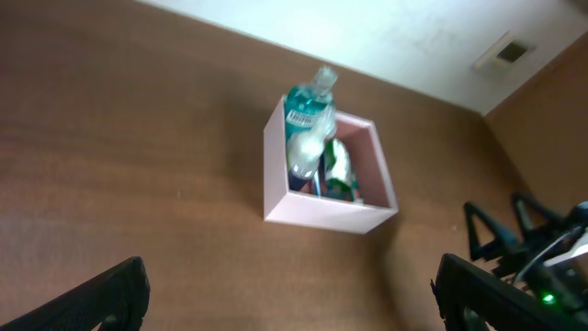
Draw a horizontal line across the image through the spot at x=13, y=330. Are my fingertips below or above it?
The fingertips appear above the spot at x=13, y=330 in the image.
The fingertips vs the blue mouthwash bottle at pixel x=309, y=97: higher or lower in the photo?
In the photo, the fingertips appear lower than the blue mouthwash bottle at pixel x=309, y=97.
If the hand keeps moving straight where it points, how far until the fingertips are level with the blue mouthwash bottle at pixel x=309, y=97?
Close to 39.5 centimeters.
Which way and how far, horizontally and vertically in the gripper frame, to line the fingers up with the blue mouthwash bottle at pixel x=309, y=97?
Aligning the claw with the blue mouthwash bottle at pixel x=309, y=97 in the gripper frame takes 2.2 centimeters to the right and 3.8 centimeters down.
